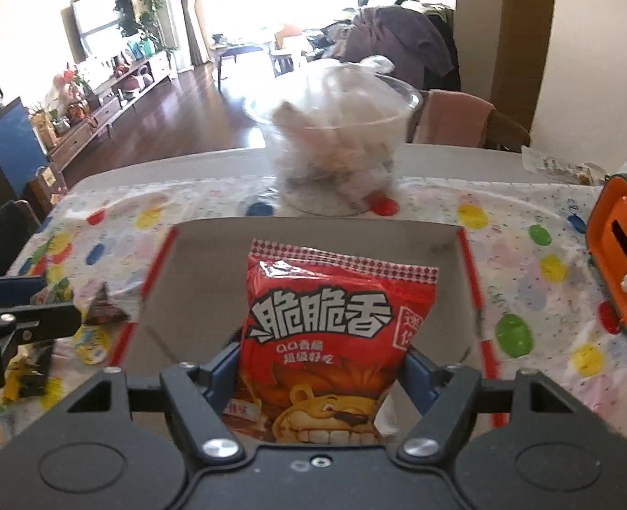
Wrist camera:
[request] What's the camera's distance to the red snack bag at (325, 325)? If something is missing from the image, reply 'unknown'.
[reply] About 0.13 m
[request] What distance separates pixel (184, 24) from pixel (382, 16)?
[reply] About 3.58 m
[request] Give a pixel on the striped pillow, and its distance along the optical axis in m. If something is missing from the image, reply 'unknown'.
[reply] unknown
